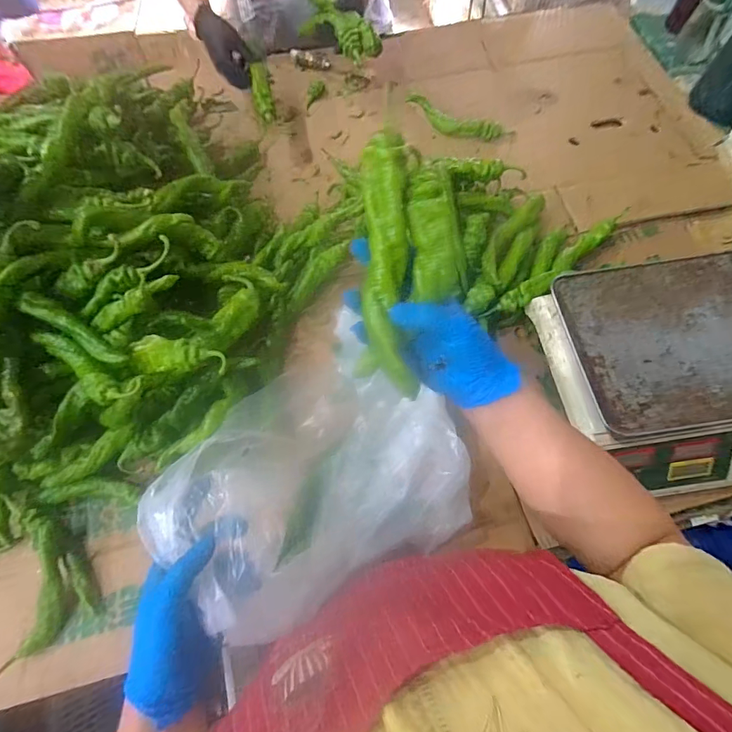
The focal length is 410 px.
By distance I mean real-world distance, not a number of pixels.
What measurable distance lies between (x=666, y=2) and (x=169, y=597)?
56.42 inches

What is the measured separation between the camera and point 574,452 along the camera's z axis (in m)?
0.366

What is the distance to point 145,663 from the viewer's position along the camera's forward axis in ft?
1.005

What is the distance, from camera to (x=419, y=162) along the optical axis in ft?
1.144

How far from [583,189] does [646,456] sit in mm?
520

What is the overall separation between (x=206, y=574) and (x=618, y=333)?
0.567 metres

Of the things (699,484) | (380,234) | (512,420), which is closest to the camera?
(380,234)

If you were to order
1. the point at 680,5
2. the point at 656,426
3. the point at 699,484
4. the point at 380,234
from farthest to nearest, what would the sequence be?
the point at 680,5, the point at 699,484, the point at 656,426, the point at 380,234

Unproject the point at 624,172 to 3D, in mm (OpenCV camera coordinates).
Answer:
(498, -372, 789)

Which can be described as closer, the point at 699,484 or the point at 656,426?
the point at 656,426

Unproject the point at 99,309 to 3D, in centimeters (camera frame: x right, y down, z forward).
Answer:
(-33.9, -7.1, 52.1)

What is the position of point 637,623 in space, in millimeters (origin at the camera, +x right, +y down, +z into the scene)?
(161, 153, 244)

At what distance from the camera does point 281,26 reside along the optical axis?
35.80 inches

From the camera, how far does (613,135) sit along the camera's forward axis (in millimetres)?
840

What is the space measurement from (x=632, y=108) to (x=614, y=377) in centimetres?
68.6

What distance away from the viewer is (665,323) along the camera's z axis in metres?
0.558

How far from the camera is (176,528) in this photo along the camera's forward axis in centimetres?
36.0

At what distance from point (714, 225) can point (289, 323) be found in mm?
791

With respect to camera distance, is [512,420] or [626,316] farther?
[626,316]

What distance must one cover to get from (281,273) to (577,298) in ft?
1.494

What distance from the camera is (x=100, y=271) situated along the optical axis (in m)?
0.518

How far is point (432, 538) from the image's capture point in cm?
52.0

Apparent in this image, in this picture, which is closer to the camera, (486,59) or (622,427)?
(622,427)
